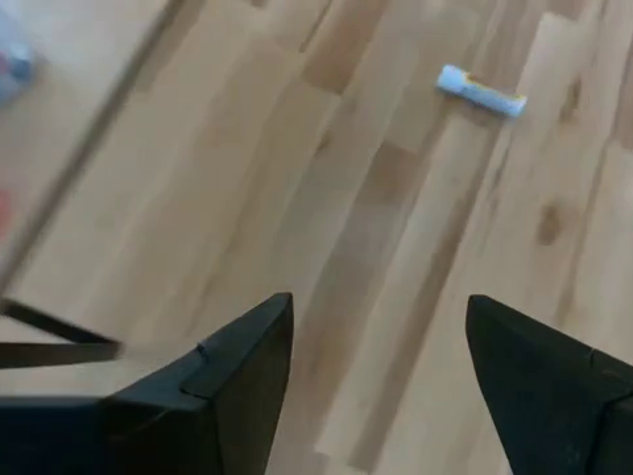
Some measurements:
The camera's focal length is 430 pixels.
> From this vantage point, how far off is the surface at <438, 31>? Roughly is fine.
14 in
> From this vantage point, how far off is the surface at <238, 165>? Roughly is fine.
13 in
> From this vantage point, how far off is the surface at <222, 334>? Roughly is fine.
3 in
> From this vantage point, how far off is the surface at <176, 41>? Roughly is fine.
14 in
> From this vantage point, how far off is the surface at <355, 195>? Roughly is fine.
13 in
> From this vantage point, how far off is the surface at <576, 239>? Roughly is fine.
13 in
